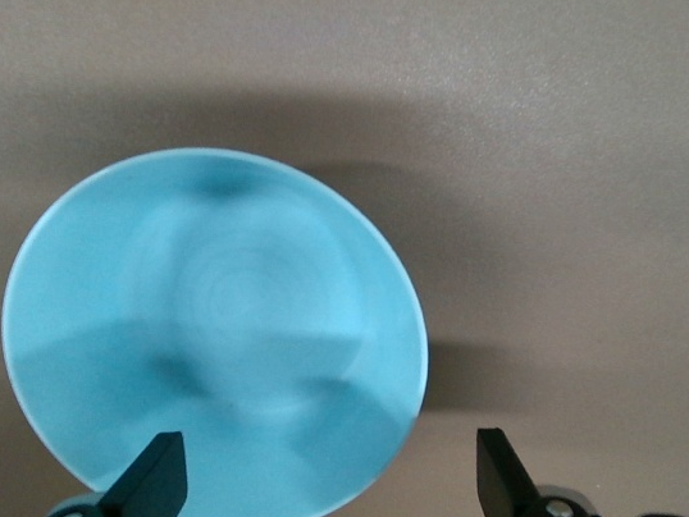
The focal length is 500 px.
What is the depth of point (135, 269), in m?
0.175
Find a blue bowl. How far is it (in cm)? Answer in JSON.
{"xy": [202, 294], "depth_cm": 17.9}
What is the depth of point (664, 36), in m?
0.153
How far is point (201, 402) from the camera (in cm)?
18.9
